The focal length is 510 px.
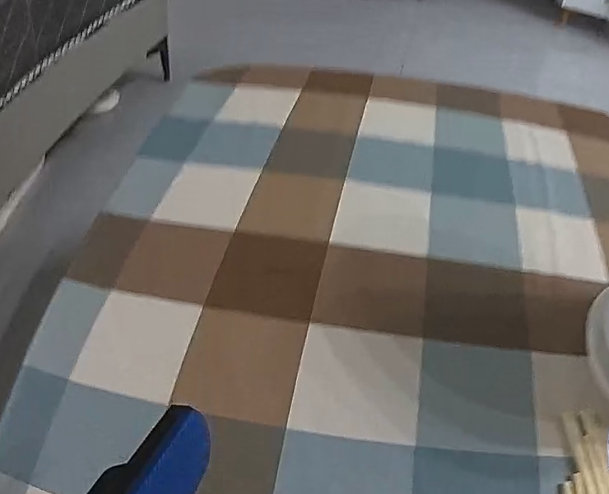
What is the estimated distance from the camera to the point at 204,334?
0.897ft

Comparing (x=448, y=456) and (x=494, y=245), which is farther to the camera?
(x=494, y=245)

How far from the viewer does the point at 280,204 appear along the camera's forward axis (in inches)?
13.66

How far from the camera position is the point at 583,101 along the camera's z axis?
1.198m

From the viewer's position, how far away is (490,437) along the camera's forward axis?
0.738 feet

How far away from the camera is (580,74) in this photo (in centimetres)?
133.4

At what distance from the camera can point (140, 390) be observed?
0.249 meters

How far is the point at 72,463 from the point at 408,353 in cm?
18.7

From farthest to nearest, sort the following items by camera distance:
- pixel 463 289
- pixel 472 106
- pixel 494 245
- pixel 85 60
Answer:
pixel 85 60 → pixel 472 106 → pixel 494 245 → pixel 463 289

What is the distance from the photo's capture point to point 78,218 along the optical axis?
86.1 centimetres

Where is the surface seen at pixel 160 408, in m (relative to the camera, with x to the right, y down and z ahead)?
(-0.076, 0.080, 0.243)

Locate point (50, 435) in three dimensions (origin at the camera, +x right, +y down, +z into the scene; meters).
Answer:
(-0.138, 0.093, 0.230)

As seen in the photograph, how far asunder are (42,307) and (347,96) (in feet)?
1.882

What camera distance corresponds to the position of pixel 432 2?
1.666 metres

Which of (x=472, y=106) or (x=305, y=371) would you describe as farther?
(x=472, y=106)

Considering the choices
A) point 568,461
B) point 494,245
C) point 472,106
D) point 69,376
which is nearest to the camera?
point 568,461

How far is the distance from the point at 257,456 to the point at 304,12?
1.576 meters

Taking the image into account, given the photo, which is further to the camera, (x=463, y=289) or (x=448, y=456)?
(x=463, y=289)

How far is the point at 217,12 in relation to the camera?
5.093ft

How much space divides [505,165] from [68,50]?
0.787 metres

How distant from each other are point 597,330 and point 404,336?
0.108 metres

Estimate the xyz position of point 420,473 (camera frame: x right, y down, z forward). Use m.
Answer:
(0.051, 0.105, 0.215)

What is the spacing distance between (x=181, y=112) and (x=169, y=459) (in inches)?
15.23
